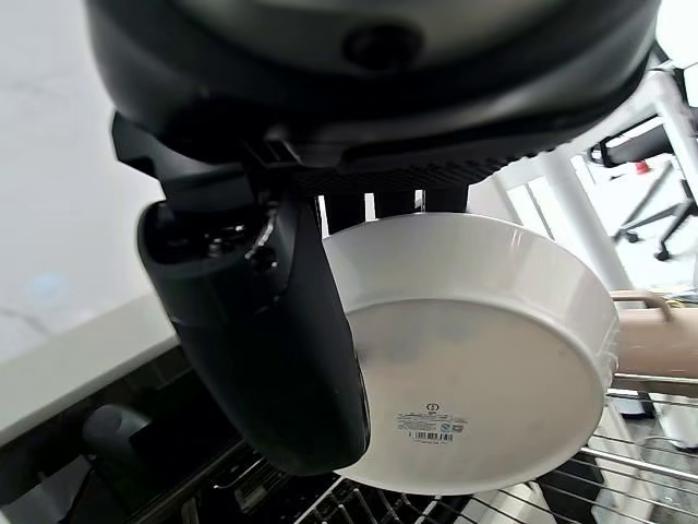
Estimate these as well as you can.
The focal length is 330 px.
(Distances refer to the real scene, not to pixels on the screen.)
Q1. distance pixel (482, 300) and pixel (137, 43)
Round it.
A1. ~0.09 m

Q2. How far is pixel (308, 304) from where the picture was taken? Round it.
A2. Somewhere near 0.06 m.

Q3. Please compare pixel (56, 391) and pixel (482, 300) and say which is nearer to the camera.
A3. That's pixel (482, 300).

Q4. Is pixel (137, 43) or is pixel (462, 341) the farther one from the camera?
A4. Pixel (462, 341) is further.

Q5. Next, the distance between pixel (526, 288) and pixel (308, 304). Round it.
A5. Roughly 0.07 m in a straight line.

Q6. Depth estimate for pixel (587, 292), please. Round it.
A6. Pixel (587, 292) sits about 0.11 m away.

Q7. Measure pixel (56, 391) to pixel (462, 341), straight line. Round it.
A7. 0.25 m

